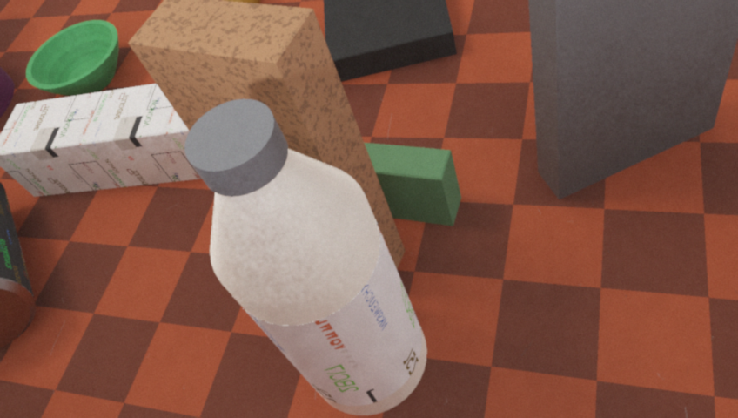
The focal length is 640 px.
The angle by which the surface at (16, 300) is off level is 90 degrees.
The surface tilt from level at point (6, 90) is 90 degrees.
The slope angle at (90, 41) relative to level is 56 degrees.
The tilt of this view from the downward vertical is 38 degrees.
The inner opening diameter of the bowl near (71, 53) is 2.9 inches.
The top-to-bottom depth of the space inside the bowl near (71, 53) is 1.0 inches.
